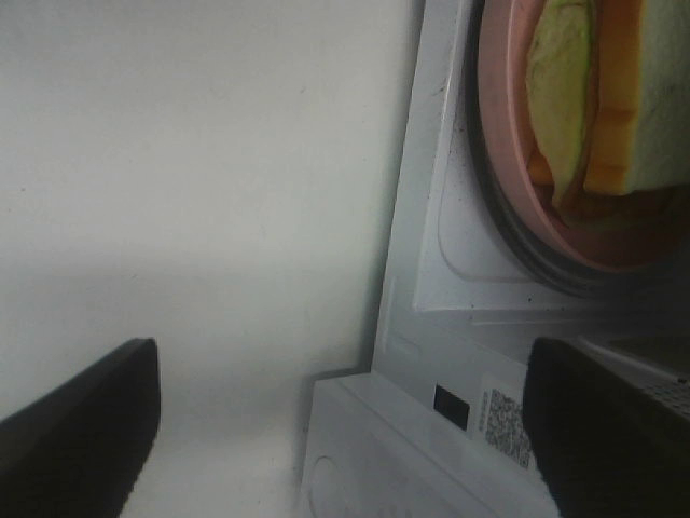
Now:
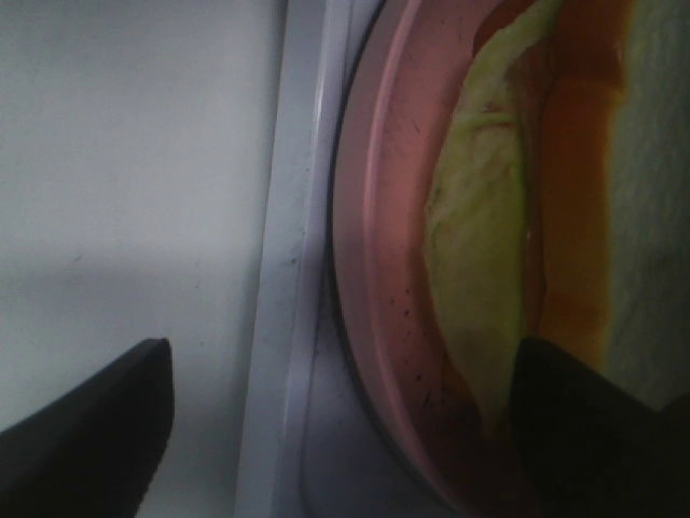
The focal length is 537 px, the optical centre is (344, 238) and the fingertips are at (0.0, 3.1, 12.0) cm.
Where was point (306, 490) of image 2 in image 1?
[440, 238]
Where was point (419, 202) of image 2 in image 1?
[522, 52]
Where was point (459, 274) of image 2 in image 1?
[547, 96]
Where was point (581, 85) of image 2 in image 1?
out of view
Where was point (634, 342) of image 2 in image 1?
[654, 131]
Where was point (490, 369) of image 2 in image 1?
[562, 156]
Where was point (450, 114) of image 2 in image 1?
out of view
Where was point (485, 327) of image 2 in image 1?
[560, 130]
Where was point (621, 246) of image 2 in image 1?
[646, 72]
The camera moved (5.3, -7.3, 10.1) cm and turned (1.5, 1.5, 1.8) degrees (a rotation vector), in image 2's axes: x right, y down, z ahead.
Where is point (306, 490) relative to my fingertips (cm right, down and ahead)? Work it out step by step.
Match in image 1: (440, 238)
Lens distortion: small
Without the rotation = (440, 238) rotated by (-1.5, -1.5, -1.8) degrees = (426, 249)
Shift in y = 249 - 490 = -241 px
Pixels from centre = 249 - 238 = 11 px
Depth = (focal length * move down - pixels from centre * move ahead) / shift = (537 * (-7.3) - 11 * 10.1) / (-241) = (-3920.1 - 111.1) / (-241) = -4031.2 / (-241) = 16.7 cm
Right of the camera = (x - centre x) * depth / focal length = (306 - 344) * 16.7 / 537 = -1.2 cm
Down from the camera = (y - centre y) * depth / focal length = (490 - 238) * 16.7 / 537 = 7.8 cm
From the fingertips = (right, down, depth) - fingertips = (-1.2, 7.8, 16.7) - (0.0, 3.1, 12.0) = (-1.2, 4.7, 4.7) cm
Between the fingers? no
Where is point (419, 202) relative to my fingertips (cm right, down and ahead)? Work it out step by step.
Match in image 1: (522, 52)
Lens distortion: small
Without the rotation = (522, 52) rotated by (-1.5, -1.5, -1.8) degrees = (499, 64)
Shift in y = 64 - 202 = -138 px
Pixels from centre = 64 - 238 = -174 px
Depth = (focal length * move down - pixels from centre * move ahead) / shift = (537 * (-7.3) - (-174) * 10.1) / (-138) = (-3920.1 - (-1757.4)) / (-138) = -2162.7 / (-138) = 15.7 cm
Right of the camera = (x - centre x) * depth / focal length = (419 - 344) * 15.7 / 537 = 2.2 cm
Down from the camera = (y - centre y) * depth / focal length = (202 - 238) * 15.7 / 537 = -1.1 cm
From the fingertips = (right, down, depth) - fingertips = (2.2, -1.1, 15.7) - (0.0, 3.1, 12.0) = (2.2, -4.2, 3.7) cm
Between the fingers? no
